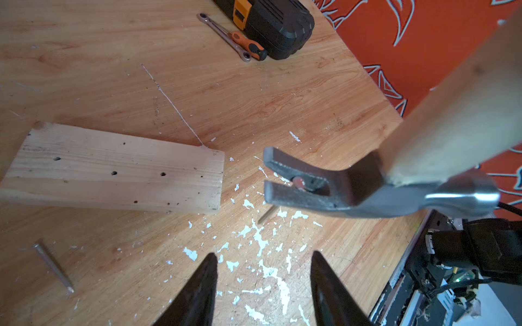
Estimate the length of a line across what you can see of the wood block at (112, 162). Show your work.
True span ≈ 8.1 cm
Edges: (109, 208), (115, 133)
Apparent span = √((115 - 109)² + (208 - 133)²) = 75 px
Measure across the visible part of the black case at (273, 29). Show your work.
True span ≈ 15.5 cm
Edges: (244, 29), (312, 29)
Apparent span = 312 - 244 = 68 px
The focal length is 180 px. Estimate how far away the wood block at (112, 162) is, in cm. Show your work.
Depth = focal length · true span / apparent span = 180 · 8.1 / 75 = 19.4 cm
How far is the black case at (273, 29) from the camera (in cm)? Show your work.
Depth = focal length · true span / apparent span = 180 · 15.5 / 68 = 41.0 cm
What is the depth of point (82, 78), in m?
0.27
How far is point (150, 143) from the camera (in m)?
0.23
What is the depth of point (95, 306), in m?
0.19
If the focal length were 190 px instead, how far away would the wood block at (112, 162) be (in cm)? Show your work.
Depth = focal length · true span / apparent span = 190 · 8.1 / 75 = 20.5 cm
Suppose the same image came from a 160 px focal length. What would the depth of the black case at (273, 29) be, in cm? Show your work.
Depth = focal length · true span / apparent span = 160 · 15.5 / 68 = 36.5 cm
